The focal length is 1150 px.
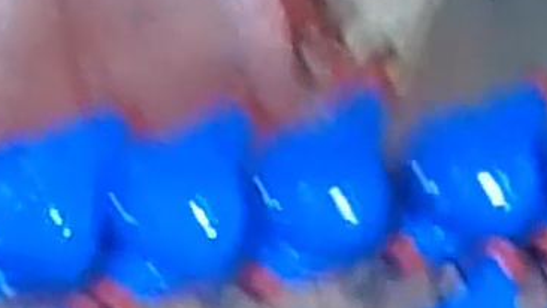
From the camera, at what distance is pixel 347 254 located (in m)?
0.66

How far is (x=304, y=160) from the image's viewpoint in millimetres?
670

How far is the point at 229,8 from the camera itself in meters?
0.84

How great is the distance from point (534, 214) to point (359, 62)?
417 millimetres

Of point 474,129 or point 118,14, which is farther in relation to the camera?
point 118,14

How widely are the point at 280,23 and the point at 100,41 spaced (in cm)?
13.2

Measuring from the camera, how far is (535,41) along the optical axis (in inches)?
45.10

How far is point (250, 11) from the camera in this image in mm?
849

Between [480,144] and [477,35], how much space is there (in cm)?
49.2

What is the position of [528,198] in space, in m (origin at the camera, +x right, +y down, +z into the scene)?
(0.150, 0.026, 0.667)

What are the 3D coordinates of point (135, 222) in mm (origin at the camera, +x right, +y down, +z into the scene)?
(-78, 39, 655)

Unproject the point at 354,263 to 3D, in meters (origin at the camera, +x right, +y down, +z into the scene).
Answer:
(0.047, 0.063, 0.659)

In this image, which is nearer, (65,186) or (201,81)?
(65,186)

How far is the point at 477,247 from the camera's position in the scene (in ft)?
2.14

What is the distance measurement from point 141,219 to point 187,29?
22.6 cm

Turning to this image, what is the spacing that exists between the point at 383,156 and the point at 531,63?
0.52 m

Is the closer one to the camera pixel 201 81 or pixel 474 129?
pixel 474 129

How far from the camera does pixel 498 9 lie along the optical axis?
115.0cm

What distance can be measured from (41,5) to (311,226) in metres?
0.28

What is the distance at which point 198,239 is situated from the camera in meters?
0.66

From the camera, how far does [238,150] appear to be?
2.206 feet
